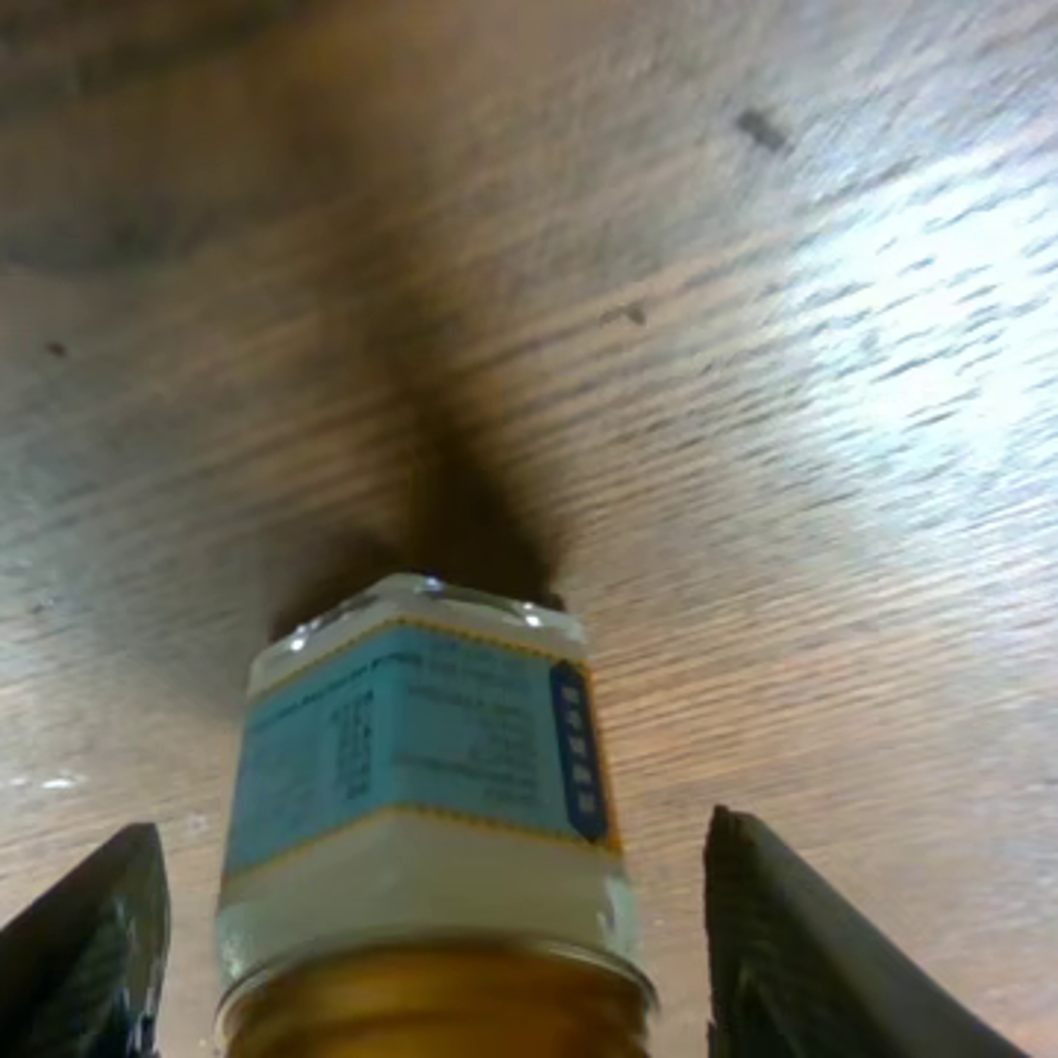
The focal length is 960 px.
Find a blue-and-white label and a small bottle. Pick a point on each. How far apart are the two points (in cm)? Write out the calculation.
Blue-and-white label: pixel (430, 721), depth ≈ 8.9 cm
Small bottle: pixel (424, 891), depth ≈ 7.7 cm
Offset in the image plane ≈ 1.2 cm
Depth offset = 8.9 - 7.7 = 1.2 cm
Straight-line distance = √(offset in the image plane² + depth offset²) = √(1.2² + 1.2²) = 1.7 cm
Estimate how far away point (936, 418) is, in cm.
9.3
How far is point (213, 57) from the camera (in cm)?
7.2
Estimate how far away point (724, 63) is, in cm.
7.2
